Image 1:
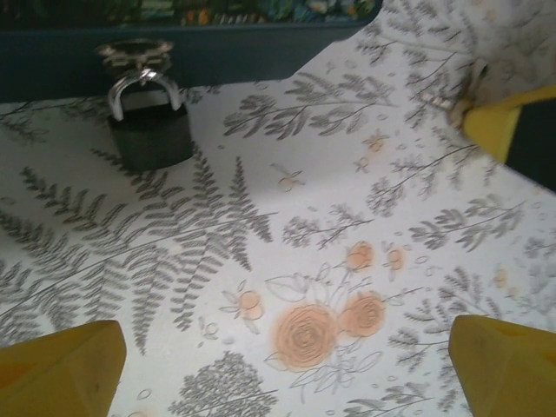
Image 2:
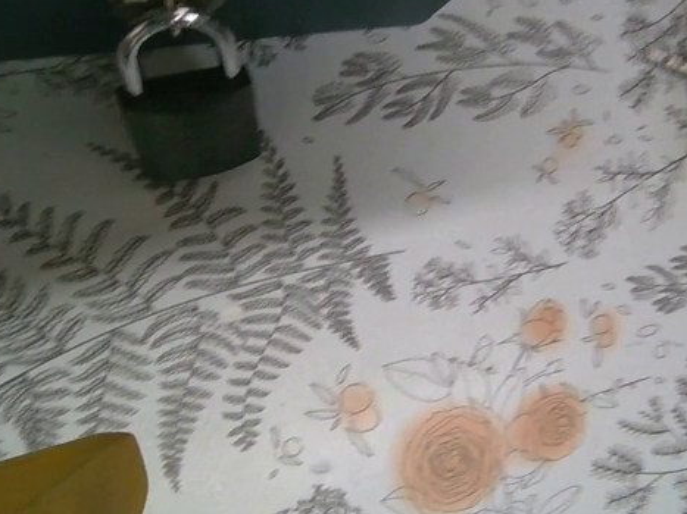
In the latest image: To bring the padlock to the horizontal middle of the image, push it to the right.
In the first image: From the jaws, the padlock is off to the left as seen in the photo.
